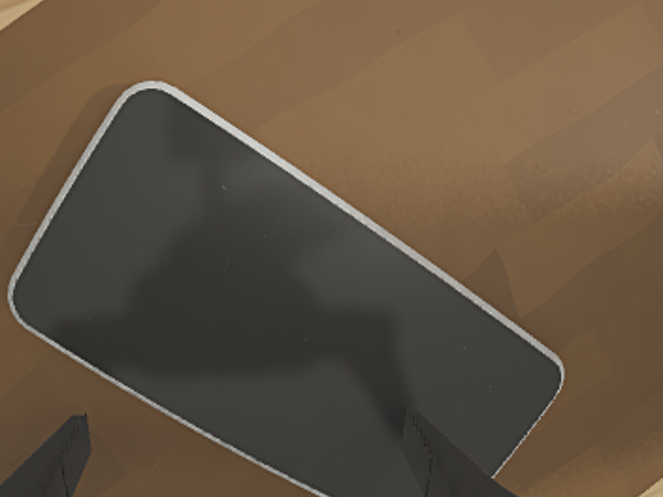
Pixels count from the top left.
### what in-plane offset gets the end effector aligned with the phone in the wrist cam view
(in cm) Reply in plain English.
About 0.7 centimeters to the right and 3.7 centimeters up.

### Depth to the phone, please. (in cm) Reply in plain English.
The depth is 16.2 centimeters.

